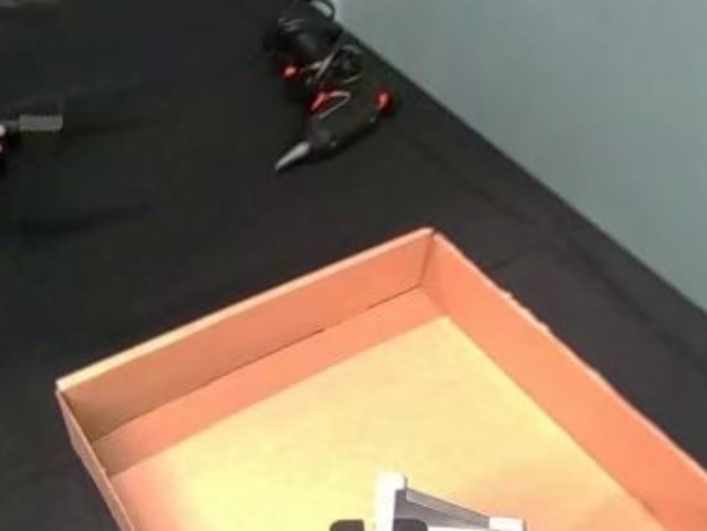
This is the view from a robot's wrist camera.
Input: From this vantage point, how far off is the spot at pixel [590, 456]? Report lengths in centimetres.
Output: 35.0 cm.
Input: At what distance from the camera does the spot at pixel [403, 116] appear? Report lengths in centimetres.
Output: 53.9 cm.
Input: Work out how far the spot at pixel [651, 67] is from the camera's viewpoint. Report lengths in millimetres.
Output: 713 mm.
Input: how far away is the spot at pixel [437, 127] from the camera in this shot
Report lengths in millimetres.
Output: 534 mm.
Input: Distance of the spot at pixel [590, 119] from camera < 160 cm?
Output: Yes.
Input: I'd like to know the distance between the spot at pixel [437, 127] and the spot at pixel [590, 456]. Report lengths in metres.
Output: 0.267 m.
